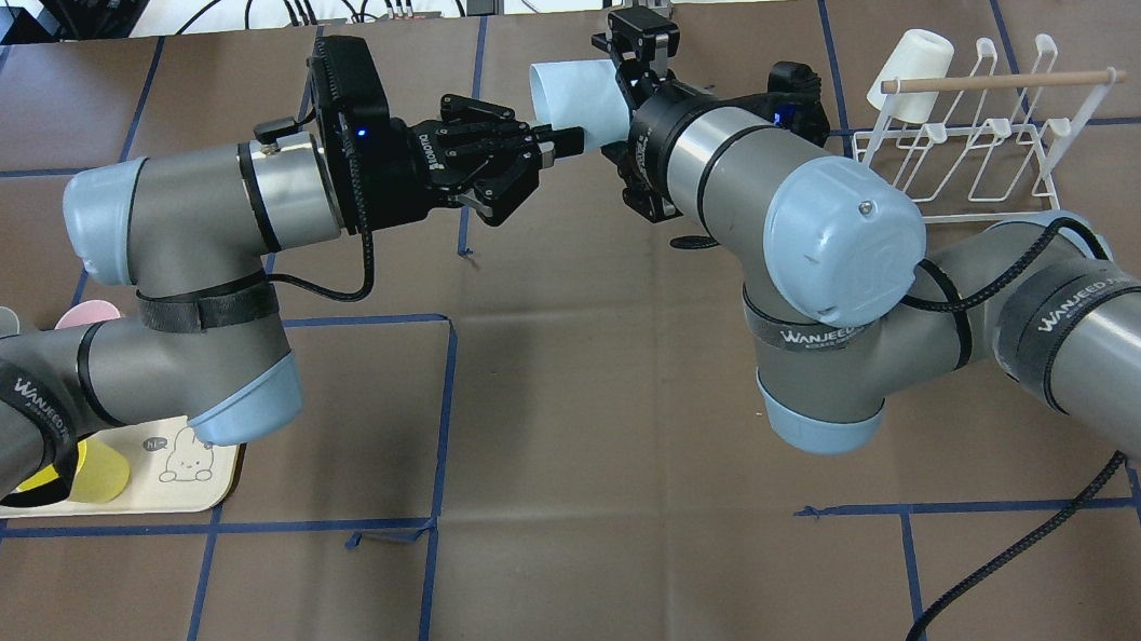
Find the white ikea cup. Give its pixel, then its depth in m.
(920, 54), 0.819 m
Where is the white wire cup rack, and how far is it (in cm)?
(994, 148), 95.0 cm
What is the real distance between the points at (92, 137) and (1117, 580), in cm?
136.5
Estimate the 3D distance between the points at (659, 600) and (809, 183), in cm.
52.3
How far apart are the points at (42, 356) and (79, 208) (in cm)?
11.4
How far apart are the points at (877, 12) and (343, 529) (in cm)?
94.9
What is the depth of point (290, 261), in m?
0.94
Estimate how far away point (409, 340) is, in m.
0.89
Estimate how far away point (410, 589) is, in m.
0.77
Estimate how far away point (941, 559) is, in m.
0.75
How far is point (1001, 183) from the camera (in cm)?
92.0
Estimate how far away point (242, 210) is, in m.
0.48
